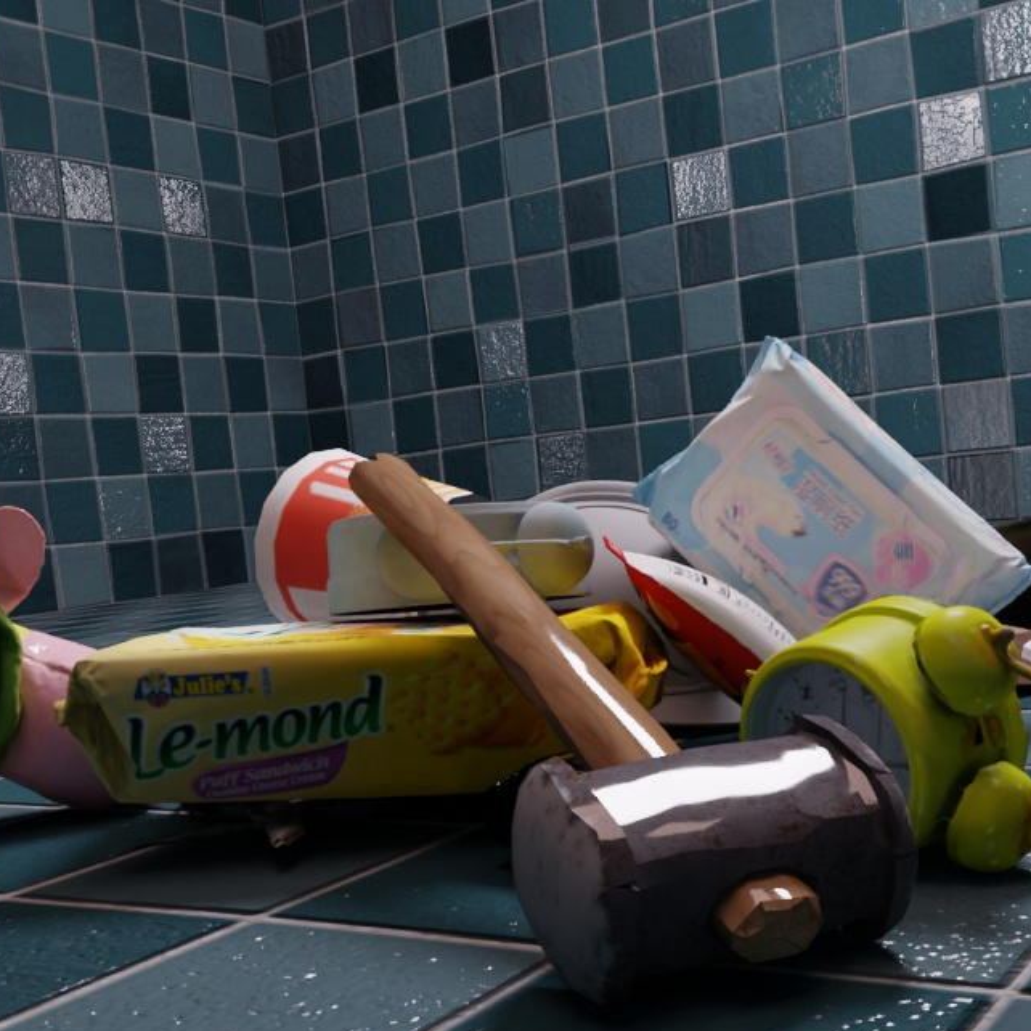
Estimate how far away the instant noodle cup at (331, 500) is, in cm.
93.8
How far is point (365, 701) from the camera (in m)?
0.58
